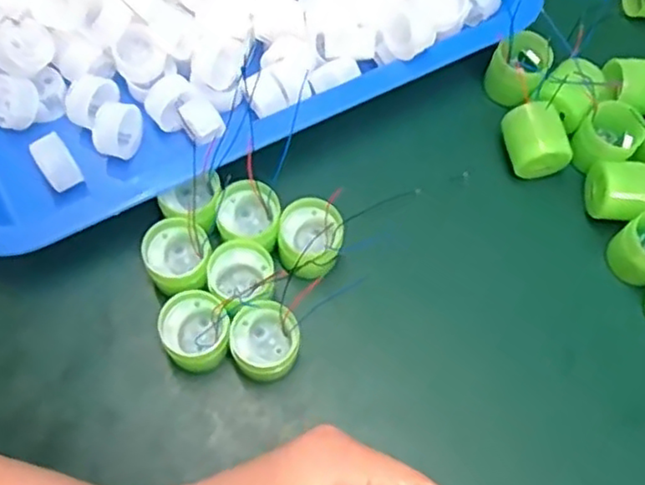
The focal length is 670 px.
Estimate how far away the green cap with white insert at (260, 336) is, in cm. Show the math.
Endpoints: (264, 300), (264, 382)
True size ≈ 3.6 cm
Size in pixels = 382 - 300 = 82 px
Depth = focal length · true size / size in pixels = 670 · 3.6 / 82 = 29.4 cm
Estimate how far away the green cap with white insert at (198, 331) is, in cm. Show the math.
Endpoints: (194, 289), (194, 372)
True size ≈ 3.7 cm
Size in pixels = 372 - 289 = 83 px
Depth = focal length · true size / size in pixels = 670 · 3.7 / 83 = 29.9 cm
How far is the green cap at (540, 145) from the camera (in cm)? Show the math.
Endpoints: (523, 103), (547, 176)
True size ≈ 3.9 cm
Size in pixels = √((547 - 523)² + (176 - 103)²) = 77 px
Depth = focal length · true size / size in pixels = 670 · 3.9 / 77 = 33.9 cm
